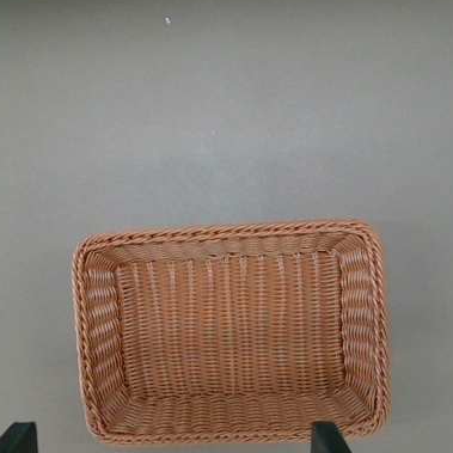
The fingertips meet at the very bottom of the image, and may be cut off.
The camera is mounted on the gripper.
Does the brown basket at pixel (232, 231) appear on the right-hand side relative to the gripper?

yes

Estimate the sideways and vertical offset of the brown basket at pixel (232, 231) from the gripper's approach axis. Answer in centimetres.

right by 4.1 centimetres, up by 6.0 centimetres

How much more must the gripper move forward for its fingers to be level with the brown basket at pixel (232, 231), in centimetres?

35.8 centimetres

